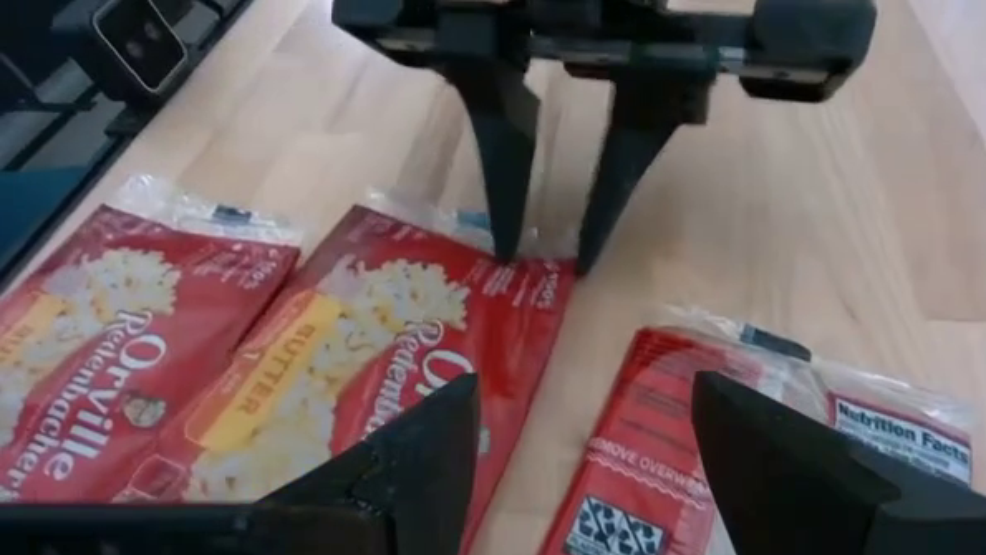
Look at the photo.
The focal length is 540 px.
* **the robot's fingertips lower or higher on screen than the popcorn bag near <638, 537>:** higher
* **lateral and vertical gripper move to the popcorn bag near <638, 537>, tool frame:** 17 mm right / 49 mm down
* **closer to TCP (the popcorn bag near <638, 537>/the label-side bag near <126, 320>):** the popcorn bag
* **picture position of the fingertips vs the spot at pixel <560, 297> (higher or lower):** lower
